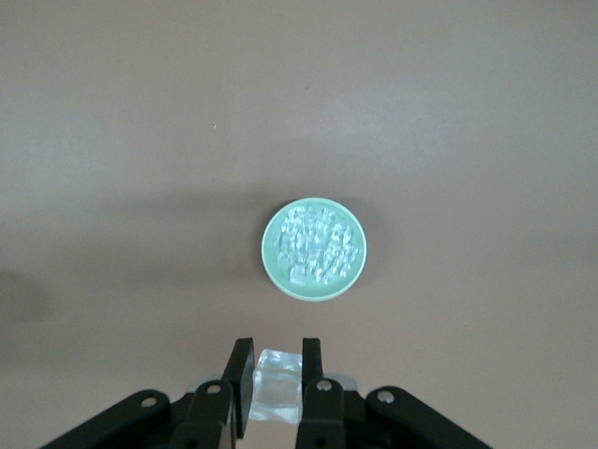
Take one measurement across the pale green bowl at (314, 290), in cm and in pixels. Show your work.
Real span: about 13.5 cm
Opposite edges: (262, 249), (365, 249)
Span in the image = 365 - 262 = 103 px
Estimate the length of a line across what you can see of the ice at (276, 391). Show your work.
Real span: about 3.0 cm
Opposite edges: (274, 420), (280, 352)
Span in the image = sqrt((280 - 274)^2 + (420 - 352)^2) = 68 px
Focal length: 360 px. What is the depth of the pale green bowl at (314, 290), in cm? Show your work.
Depth = focal length * real span / span in the image = 360 * 13.5 / 103 = 47.2 cm
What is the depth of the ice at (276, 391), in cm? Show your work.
Depth = focal length * real span / span in the image = 360 * 3.0 / 68 = 15.9 cm
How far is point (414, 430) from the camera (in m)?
0.093
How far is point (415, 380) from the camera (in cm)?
55.3
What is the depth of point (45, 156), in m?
0.505
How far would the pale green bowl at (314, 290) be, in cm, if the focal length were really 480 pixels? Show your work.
Depth = focal length * real span / span in the image = 480 * 13.5 / 103 = 62.9 cm
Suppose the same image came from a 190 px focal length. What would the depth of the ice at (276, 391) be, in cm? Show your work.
Depth = focal length * real span / span in the image = 190 * 3.0 / 68 = 8.4 cm
